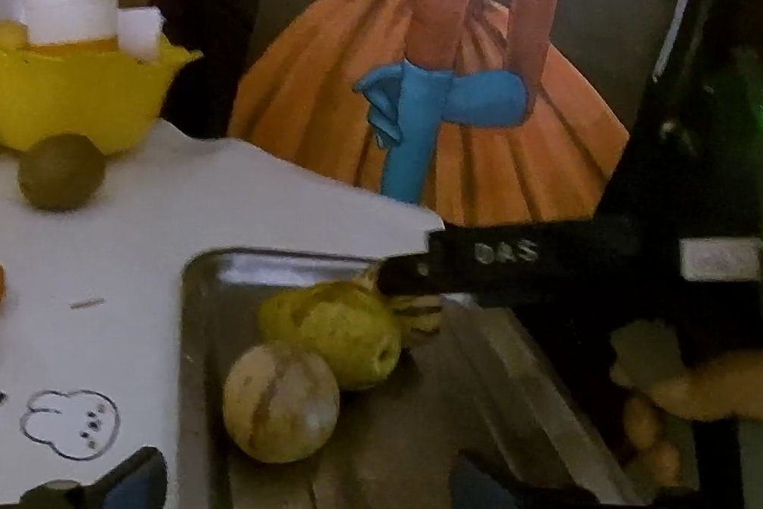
(1) With the gripper opened to 0.02 m, will the tan melon located at [279, 392] fit between the fingers? Yes or no?
Solution: no
(2) Which lies at a shorter distance from the camera: the tan melon located at [279, 392] or the yellow bowl located at [107, 98]?
Solution: tan melon
